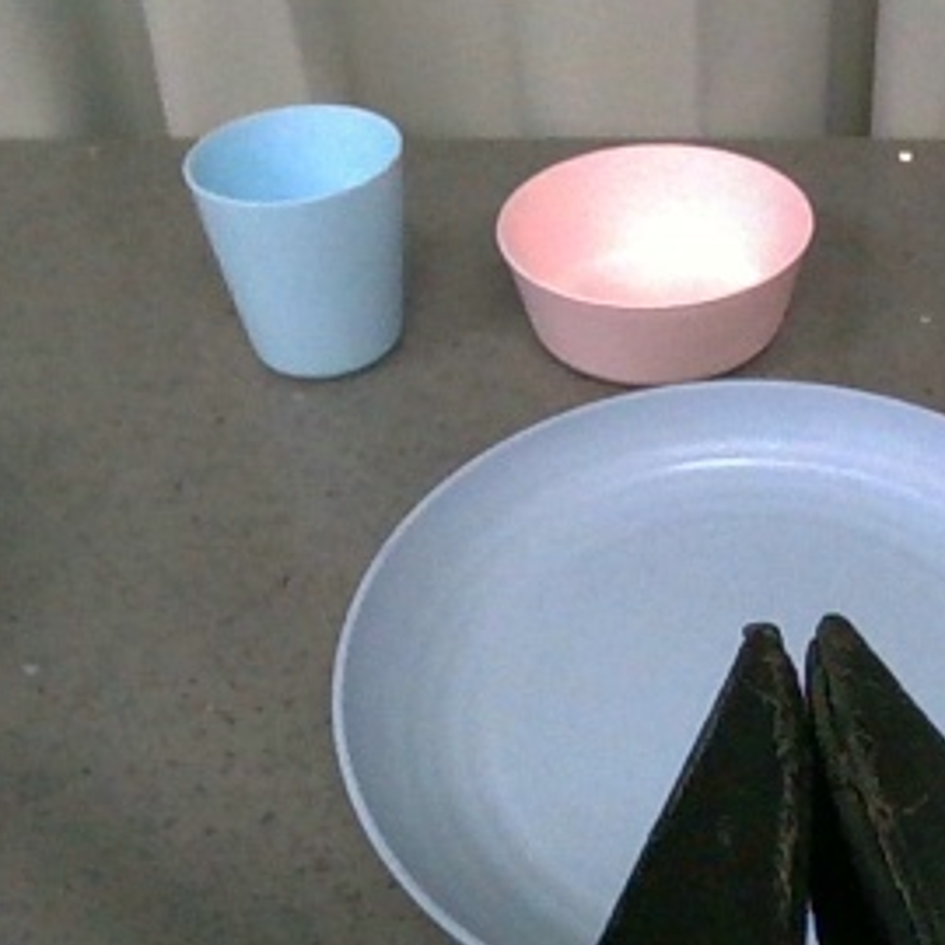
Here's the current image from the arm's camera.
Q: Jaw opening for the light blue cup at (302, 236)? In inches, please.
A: About 2.7 in
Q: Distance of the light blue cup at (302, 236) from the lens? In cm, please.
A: About 48.4 cm
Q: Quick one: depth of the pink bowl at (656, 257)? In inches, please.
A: About 23.1 in
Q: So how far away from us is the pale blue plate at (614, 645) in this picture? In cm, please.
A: About 40.7 cm
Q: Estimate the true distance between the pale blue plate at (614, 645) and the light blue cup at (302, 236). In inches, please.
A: About 7.3 in
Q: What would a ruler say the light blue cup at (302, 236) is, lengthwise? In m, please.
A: About 0.105 m
